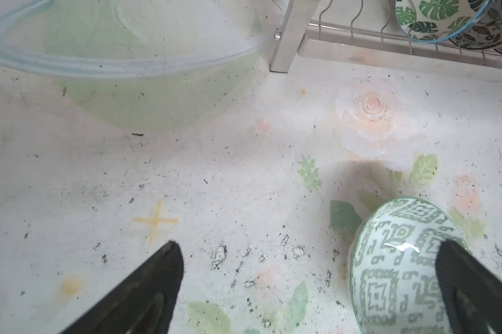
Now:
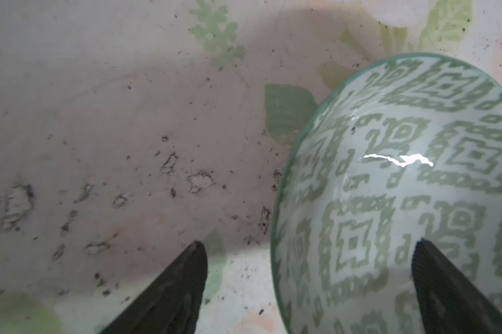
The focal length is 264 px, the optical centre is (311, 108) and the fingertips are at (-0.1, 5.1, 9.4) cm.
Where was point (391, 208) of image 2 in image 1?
[397, 278]
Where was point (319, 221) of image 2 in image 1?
[359, 279]
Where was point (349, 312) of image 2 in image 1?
[377, 331]
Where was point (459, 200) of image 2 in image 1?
[433, 275]
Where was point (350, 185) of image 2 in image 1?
[374, 261]
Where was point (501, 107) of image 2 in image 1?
[446, 223]
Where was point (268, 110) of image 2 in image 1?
[332, 214]
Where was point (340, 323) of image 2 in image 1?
out of view
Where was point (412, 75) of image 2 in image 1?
[404, 205]
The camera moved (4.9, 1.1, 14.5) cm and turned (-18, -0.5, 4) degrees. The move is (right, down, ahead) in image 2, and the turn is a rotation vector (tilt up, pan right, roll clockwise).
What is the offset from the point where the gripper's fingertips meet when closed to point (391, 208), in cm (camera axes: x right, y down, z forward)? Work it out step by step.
In image 1: (397, 278)
Lens distortion: small, but non-square pixels can throw off triangulation
Depth by eye ≈ 14.4 cm
Right of the camera ≈ 4.4 cm
Down from the camera ≈ 5.1 cm
From the fingertips = (right, down, depth) − fingertips = (4.4, 5.1, 14.4) − (-0.1, 5.1, 9.4) = (4.5, 0.0, 5.0) cm
Between the fingers? no
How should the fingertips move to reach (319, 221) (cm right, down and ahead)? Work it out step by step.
In image 1: (359, 279)
Lens distortion: small, but non-square pixels can throw off triangulation
Depth by eye ≈ 12.8 cm
Right of the camera ≈ 0.4 cm
Down from the camera ≈ 5.1 cm
From the fingertips = (right, down, depth) − fingertips = (0.4, 5.1, 12.8) − (-0.1, 5.1, 9.4) = (0.5, 0.0, 3.4) cm
Between the fingers? no
